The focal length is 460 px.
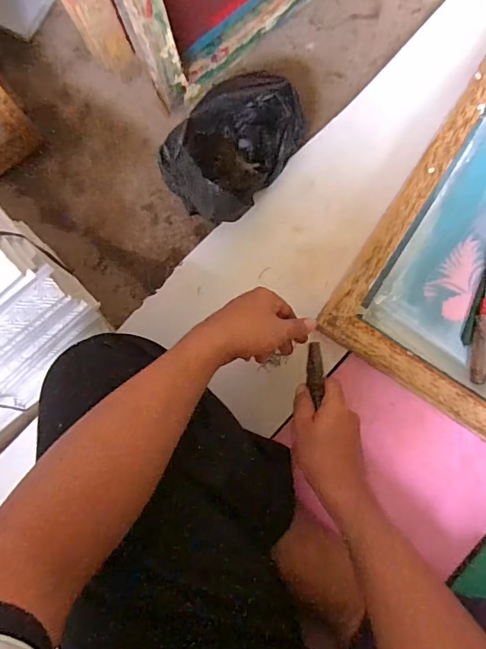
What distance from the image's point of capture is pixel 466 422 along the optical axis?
0.56 m

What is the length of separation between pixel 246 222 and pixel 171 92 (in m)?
0.20

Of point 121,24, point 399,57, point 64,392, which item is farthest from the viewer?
point 399,57

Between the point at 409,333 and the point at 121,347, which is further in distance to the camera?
the point at 409,333

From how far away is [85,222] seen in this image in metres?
0.67

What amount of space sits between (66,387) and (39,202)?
0.32m

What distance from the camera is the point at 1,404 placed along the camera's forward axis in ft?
1.86

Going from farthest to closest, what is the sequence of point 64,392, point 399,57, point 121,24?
point 399,57 > point 121,24 > point 64,392

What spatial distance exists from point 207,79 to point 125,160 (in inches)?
6.35

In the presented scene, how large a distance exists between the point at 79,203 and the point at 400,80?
1.584 ft

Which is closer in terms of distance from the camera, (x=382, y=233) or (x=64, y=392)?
(x=64, y=392)

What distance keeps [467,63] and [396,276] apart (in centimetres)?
31.4

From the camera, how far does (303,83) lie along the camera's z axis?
68.2cm

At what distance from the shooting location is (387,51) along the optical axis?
2.204 feet

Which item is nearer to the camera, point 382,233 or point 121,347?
point 121,347

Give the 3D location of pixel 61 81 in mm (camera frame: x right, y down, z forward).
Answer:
(-267, -357, 684)

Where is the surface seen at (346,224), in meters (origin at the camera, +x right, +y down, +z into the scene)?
(0.140, -0.135, 0.630)

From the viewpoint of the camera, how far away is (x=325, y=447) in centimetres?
50.1

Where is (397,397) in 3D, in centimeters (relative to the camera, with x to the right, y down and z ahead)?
(20.2, 9.6, 60.9)

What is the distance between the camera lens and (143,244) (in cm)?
66.1

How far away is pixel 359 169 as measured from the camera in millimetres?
634

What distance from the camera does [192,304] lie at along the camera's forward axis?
626mm

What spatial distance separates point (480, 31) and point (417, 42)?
86mm
